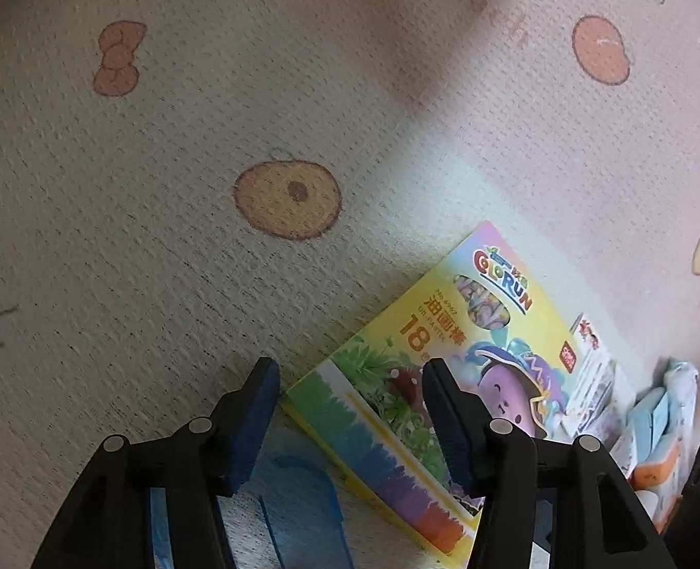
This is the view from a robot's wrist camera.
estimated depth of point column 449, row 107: 17.9 cm
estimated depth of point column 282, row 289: 12.3 cm
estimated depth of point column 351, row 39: 16.2 cm
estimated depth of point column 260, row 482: 9.4 cm
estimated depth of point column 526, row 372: 15.7 cm
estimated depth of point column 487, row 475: 6.3 cm
